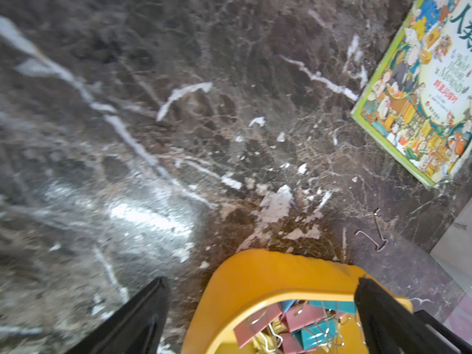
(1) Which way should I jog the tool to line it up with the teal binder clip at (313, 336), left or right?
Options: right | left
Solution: right
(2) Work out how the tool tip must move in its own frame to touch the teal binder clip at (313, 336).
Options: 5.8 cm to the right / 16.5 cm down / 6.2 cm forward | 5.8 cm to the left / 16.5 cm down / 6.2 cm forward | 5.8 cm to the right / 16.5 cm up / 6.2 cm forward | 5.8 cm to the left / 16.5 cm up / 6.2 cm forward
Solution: 5.8 cm to the right / 16.5 cm down / 6.2 cm forward
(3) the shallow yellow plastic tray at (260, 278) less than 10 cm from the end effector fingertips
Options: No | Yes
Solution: Yes
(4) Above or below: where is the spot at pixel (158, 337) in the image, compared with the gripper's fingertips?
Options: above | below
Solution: below
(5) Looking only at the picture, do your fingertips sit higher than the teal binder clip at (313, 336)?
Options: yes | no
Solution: yes
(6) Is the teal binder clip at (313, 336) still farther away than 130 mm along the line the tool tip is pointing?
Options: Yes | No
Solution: No
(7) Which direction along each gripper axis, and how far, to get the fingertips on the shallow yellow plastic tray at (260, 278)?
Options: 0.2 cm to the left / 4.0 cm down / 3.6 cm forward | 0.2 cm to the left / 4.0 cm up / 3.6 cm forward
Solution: 0.2 cm to the left / 4.0 cm down / 3.6 cm forward
